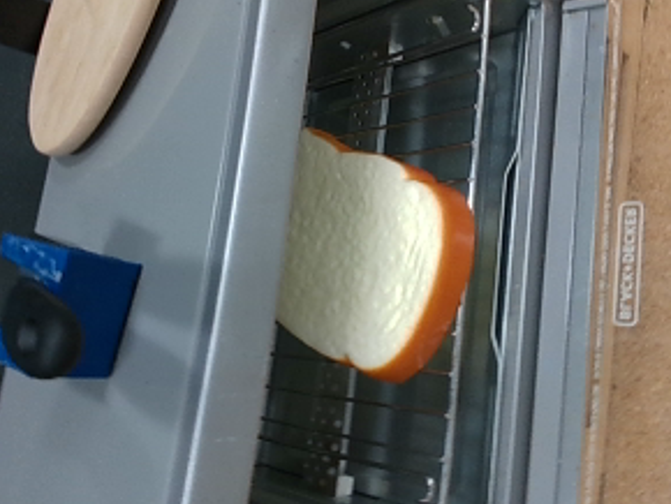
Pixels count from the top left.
Q1. How far does the surface at 461,414 lie from the point of view of this shot?
A) 118.2 cm B) 66.2 cm C) 37.0 cm
A1. C

Q2. Roughly how far is the surface at 461,414 from the surface at 209,151 in the actual scene?
A) 30.0 cm B) 19.1 cm C) 12.2 cm D) 47.0 cm
A2. B

Q3. which is deeper the surface at 459,491 or the surface at 320,366
A) the surface at 320,366 B) the surface at 459,491
A3. A

Q4. Estimate the distance from the camera to the surface at 537,38.
A) 23.2 cm B) 37.8 cm
A4. B

Q5. How much distance lies between the surface at 459,491 and the surface at 320,366, point to point?
A) 30.2 cm B) 46.7 cm C) 12.6 cm D) 19.5 cm
A5. C

Q6. Between the surface at 163,262 and the surface at 369,433, what's closest to the camera?
A) the surface at 163,262 B) the surface at 369,433
A6. A

Q7. Give the depth of the surface at 209,151 relative to the camera.
A) 18.4 cm B) 28.5 cm
A7. B

